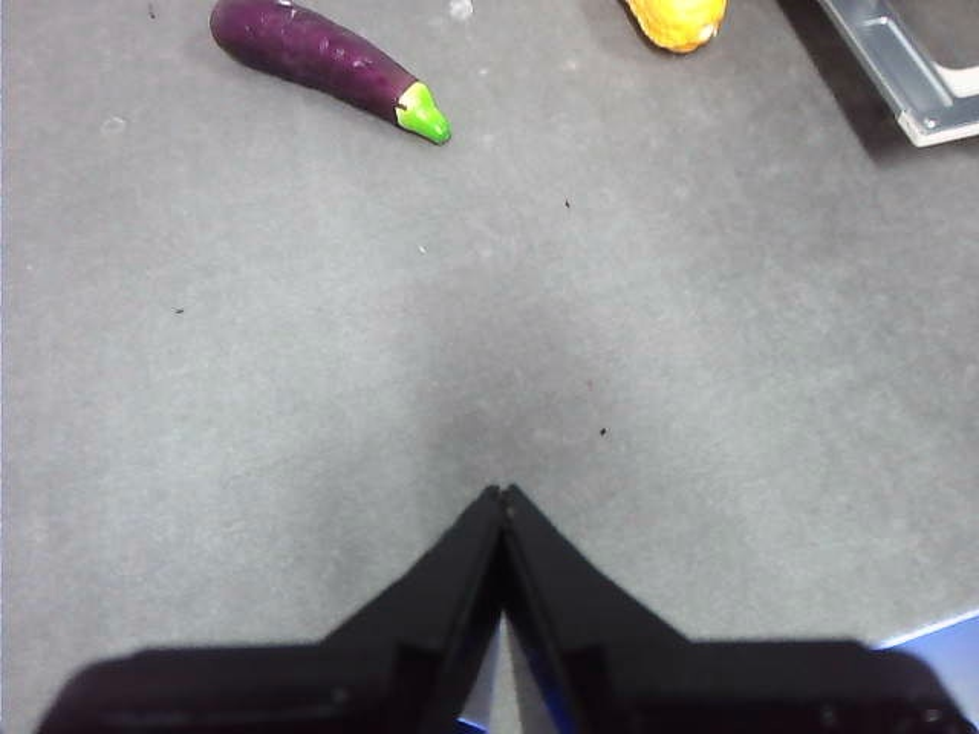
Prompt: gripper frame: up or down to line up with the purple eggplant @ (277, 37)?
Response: Up.

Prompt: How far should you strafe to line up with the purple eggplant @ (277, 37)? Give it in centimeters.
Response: 13.1 cm to the left.

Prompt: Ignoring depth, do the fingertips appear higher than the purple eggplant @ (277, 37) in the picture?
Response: No.

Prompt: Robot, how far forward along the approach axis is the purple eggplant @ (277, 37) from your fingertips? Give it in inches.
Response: 13.5 in.

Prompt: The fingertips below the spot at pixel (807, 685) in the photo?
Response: No.

